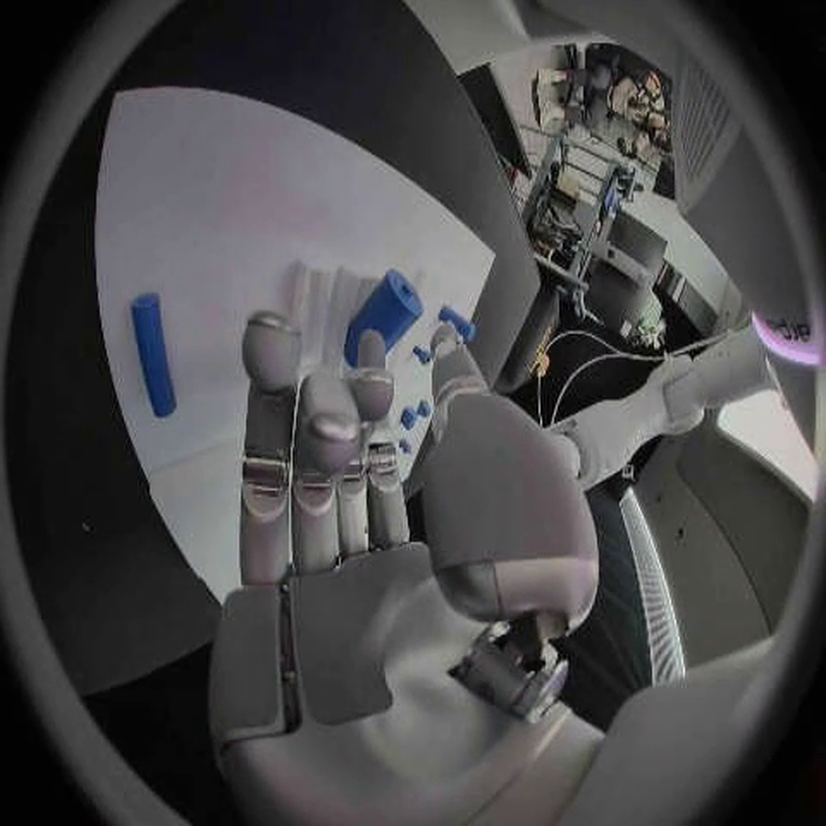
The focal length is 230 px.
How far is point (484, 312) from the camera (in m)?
0.379
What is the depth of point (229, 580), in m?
0.200
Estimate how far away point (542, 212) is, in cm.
99.8
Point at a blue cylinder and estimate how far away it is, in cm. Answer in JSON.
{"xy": [382, 315], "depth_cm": 15.2}
